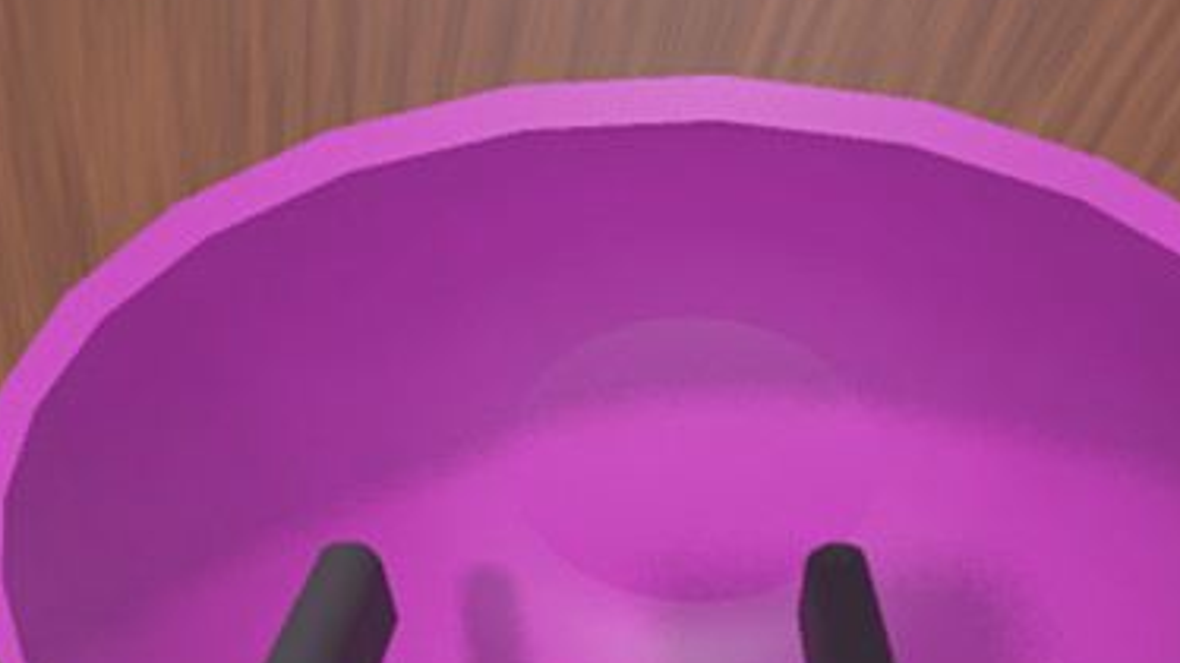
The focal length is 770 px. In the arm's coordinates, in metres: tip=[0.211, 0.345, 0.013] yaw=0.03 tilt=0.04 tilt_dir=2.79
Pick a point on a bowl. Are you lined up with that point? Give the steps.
Bowl: at (673, 478)
Spot straight below the gripper: (622, 424)
Error right in the image: about 0.010 m
Error up in the image: about -0.012 m
Image right, in the arm's axes = (cos(yaw), sin(yaw)) = (cos(0.03), sin(0.03)) = (1.000, 0.030)
Image up, in the arm's axes = (-sin(yaw), cos(yaw)) = (-0.030, 1.000)
Move = error right * image right + error up * image up = 0.010 * (1.000, 0.030) + (-0.012) * (-0.030, 1.000) = (0.010, -0.012) m
New position = tip + move = (0.211, 0.345) + (0.010, -0.012) = (0.221, 0.333) m
Distance to move = sqrt(0.010^2 + (-0.012)^2) = 0.016 m
Lined up (within 0.02 m)? 0.016 < 0.02, so yes
